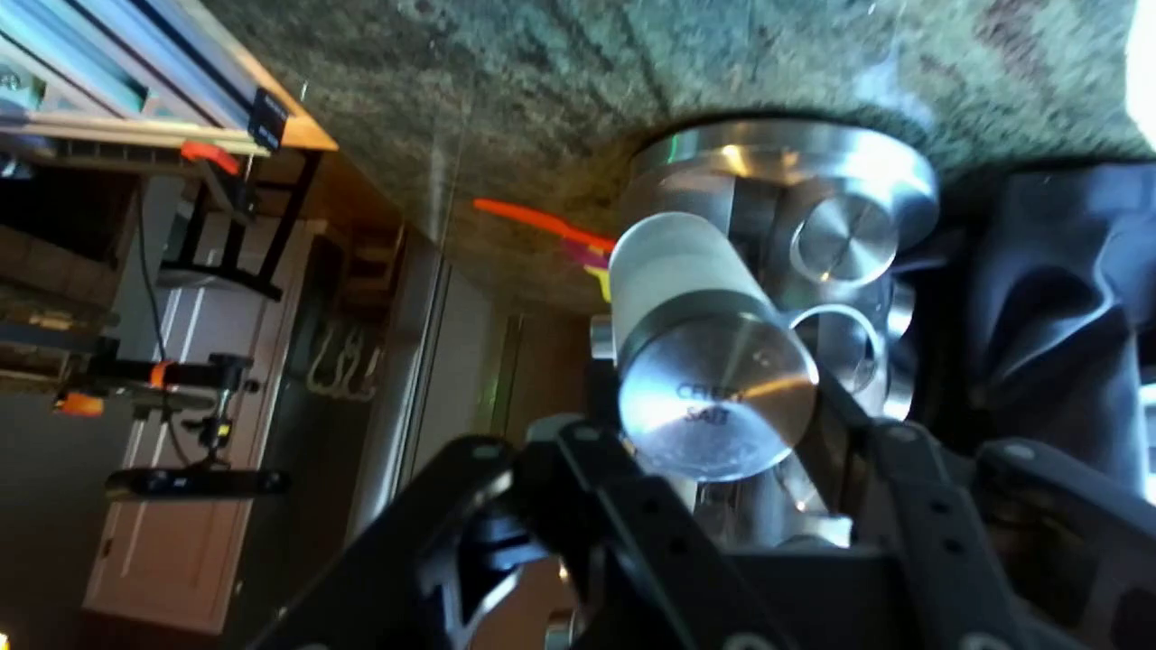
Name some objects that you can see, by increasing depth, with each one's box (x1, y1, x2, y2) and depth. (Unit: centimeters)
1. orange clamp: [181, 141, 240, 176]; 50.6 cm
2. orange plastic utensil: [473, 199, 615, 254]; 54.7 cm
3. white cabinet: [85, 215, 312, 634]; 317.8 cm

